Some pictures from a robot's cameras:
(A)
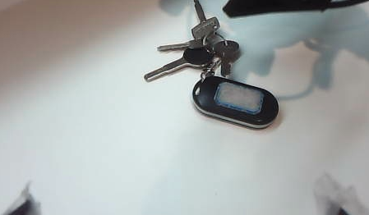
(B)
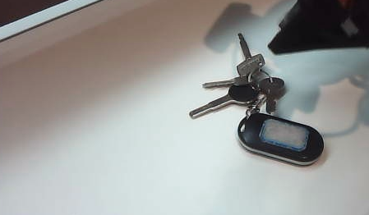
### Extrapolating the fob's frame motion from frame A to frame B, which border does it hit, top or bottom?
Bottom

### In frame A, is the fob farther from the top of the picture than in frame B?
No

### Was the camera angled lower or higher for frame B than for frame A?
Higher

